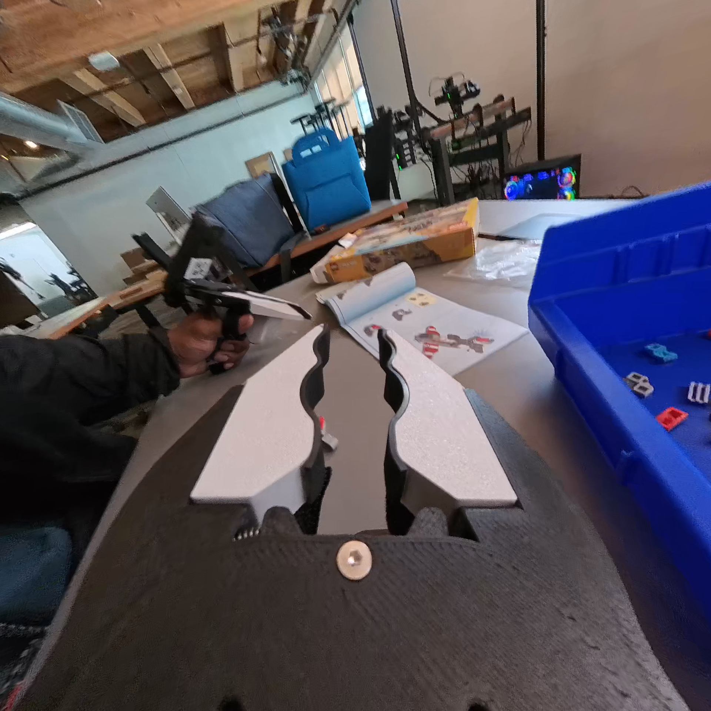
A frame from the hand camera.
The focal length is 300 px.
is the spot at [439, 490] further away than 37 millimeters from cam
yes
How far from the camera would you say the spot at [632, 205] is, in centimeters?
18.8 centimeters
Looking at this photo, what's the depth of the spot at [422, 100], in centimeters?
375.3 centimeters
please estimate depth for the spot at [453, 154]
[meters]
2.693 meters
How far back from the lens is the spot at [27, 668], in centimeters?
18.5 centimeters
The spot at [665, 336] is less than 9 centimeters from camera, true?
no
